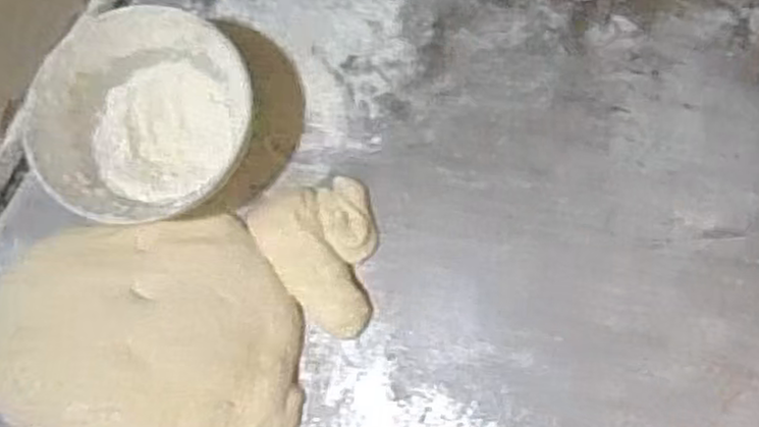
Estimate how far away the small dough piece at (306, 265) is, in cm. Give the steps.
Opposite edges: (338, 176), (339, 339)
Real size ~ 13.2 cm
Apparent size = sqrt((339 - 338)**2 + (339 - 176)**2) = 163 px
Focal length ~ 720 px
Depth = focal length * real size / apparent size = 720 * 13.2 / 163 = 58.3 cm
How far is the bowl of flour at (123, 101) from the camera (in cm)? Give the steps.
Opposite edges: (24, 114), (253, 114)
Real size ~ 18.5 cm
Apparent size = 253 - 24 = 229 px
Depth = focal length * real size / apparent size = 720 * 18.5 / 229 = 58.2 cm
